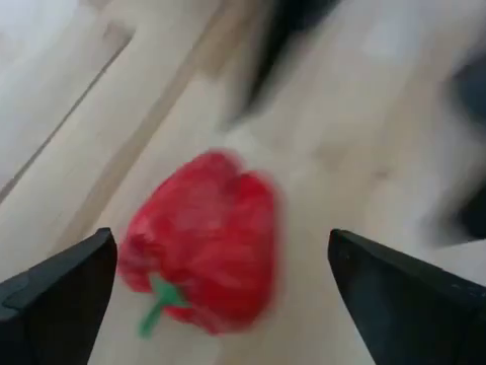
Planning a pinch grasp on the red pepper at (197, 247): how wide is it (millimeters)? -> 56
